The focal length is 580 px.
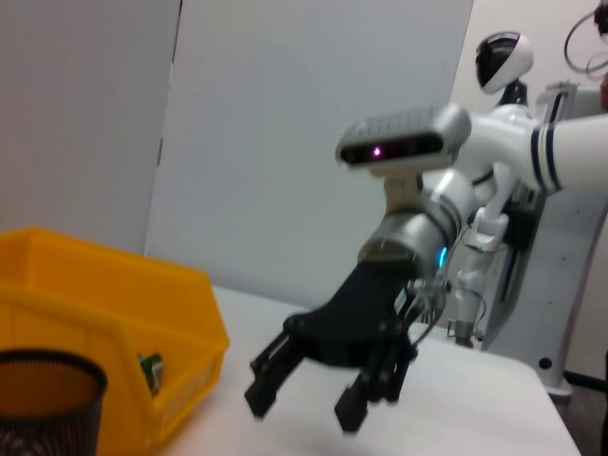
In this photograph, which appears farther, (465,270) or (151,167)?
(465,270)

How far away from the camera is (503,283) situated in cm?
211.8

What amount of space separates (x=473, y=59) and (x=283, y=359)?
7.530ft

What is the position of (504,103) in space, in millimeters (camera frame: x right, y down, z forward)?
(746, -459, 2099)

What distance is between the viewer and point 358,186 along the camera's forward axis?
2.769 feet

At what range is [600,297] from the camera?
255.1cm

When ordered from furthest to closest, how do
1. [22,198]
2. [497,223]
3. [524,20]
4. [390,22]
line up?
[524,20] → [497,223] → [390,22] → [22,198]

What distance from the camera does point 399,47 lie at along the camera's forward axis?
804 mm

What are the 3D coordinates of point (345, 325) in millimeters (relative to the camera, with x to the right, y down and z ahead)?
(35, 70, 428)

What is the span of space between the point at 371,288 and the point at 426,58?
45.6 cm

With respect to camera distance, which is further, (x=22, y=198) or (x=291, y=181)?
(x=291, y=181)

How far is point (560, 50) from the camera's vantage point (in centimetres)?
239.3

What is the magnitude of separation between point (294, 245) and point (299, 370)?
24.9 centimetres

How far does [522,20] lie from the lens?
2.393m

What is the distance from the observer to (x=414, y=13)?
0.793 metres

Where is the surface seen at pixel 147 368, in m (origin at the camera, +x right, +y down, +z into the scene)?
(-0.133, 0.123, 0.518)

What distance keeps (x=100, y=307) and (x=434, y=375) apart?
413mm

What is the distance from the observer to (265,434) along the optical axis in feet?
1.726

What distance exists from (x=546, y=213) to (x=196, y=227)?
151.2 cm

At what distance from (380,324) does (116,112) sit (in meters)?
0.480

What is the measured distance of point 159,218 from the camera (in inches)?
35.73

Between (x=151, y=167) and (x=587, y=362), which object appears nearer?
(x=151, y=167)

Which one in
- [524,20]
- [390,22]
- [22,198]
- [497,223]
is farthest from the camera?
[524,20]
